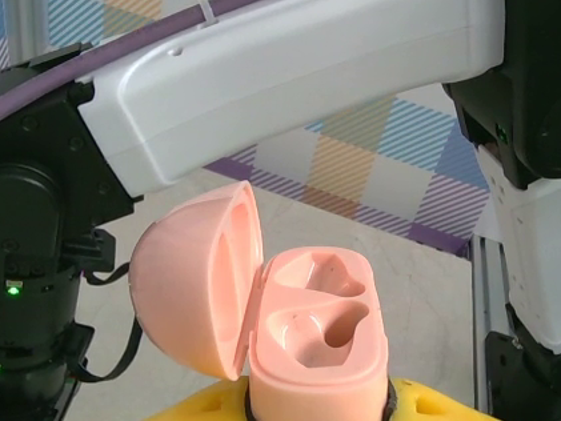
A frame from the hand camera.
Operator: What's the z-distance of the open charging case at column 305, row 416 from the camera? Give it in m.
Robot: Around 0.067 metres
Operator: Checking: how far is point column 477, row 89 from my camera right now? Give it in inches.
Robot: Around 10.5 inches
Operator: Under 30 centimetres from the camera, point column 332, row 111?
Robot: Yes
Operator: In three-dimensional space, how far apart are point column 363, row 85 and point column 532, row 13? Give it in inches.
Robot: Around 2.9 inches
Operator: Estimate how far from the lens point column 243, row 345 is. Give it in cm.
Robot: Around 8.4 centimetres
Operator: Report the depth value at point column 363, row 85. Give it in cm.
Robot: Around 22.9 centimetres
